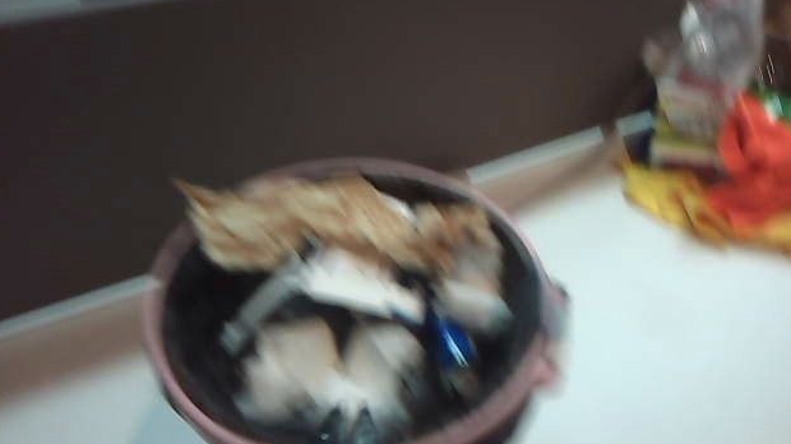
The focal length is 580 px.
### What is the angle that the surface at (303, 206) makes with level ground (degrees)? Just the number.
17

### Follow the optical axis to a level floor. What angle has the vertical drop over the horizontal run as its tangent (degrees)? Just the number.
40

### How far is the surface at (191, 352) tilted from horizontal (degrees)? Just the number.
53

